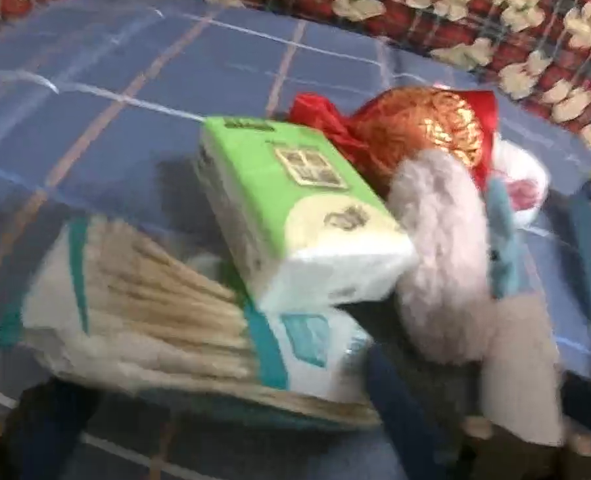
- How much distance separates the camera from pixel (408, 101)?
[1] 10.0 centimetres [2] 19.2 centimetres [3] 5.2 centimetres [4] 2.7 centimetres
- 2
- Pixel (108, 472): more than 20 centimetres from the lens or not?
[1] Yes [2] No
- 2
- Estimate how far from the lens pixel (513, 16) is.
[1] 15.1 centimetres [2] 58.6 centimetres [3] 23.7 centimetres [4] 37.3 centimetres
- 4
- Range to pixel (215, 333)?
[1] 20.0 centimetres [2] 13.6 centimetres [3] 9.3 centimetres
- 3
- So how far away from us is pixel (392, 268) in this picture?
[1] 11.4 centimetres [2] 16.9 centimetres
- 1
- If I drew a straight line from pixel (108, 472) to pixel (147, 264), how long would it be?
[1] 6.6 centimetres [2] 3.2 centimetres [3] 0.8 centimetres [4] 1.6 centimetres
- 1
